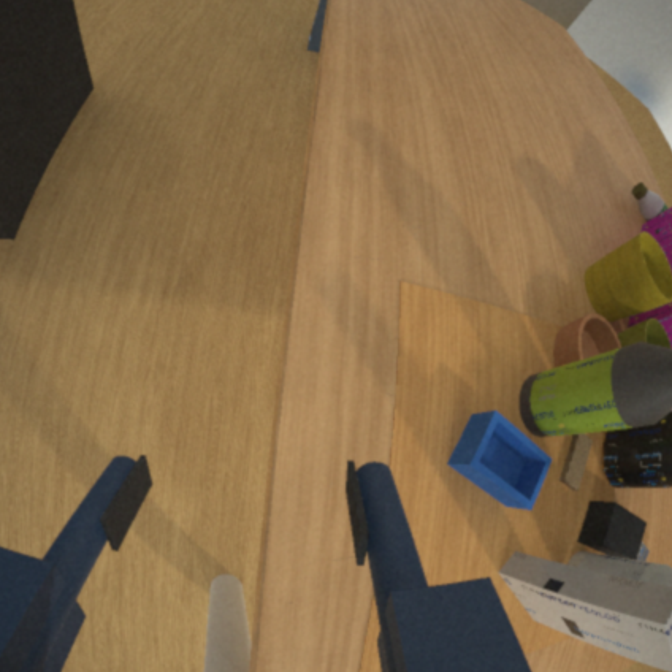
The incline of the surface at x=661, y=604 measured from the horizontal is 90°.
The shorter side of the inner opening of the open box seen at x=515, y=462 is 3.4 centimetres.
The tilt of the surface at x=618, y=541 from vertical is 89°.
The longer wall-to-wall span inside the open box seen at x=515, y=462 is 6.2 centimetres.
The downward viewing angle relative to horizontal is 67°.
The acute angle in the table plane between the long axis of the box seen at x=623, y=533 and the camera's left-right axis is 25°.
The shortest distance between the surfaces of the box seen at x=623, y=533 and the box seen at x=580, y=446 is 3.4 centimetres.
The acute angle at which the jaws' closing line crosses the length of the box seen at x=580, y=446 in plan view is 59°.
